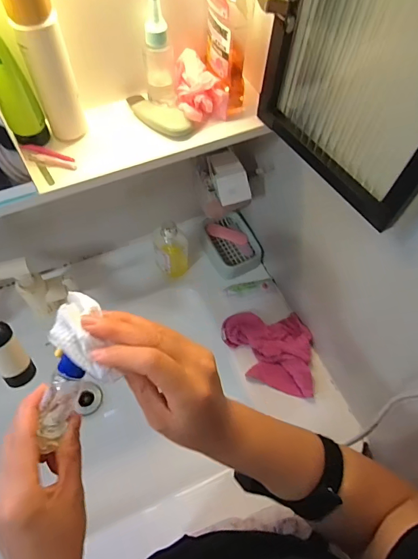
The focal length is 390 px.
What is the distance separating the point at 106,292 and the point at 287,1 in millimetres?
537

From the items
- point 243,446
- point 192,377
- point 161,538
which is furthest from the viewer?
point 161,538

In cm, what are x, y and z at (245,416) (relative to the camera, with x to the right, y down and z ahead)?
(3.2, 11.8, 34.3)

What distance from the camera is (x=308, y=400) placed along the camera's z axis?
0.645 m

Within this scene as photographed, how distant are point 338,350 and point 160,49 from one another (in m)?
0.495

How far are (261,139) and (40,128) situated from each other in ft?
1.136

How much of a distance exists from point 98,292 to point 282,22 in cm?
52.6

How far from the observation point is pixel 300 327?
27.21 inches

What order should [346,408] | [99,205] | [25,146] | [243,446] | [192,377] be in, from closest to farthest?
[192,377], [243,446], [25,146], [346,408], [99,205]

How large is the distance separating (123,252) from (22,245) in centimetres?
20.1

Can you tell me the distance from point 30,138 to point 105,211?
43.5 centimetres

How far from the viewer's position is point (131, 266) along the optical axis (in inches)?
28.83

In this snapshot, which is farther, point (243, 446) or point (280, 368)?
point (280, 368)

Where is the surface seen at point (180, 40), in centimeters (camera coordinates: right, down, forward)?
(-3.5, -28.4, 45.0)

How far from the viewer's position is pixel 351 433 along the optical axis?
634mm

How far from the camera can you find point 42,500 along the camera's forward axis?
0.264 meters

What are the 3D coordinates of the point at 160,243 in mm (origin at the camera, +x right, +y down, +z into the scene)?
(-83, -62, 664)

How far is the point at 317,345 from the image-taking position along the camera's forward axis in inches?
26.45

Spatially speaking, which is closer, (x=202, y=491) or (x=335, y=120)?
(x=335, y=120)

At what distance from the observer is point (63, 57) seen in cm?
35.1

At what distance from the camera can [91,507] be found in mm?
528

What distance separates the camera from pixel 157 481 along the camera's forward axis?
22.09 inches
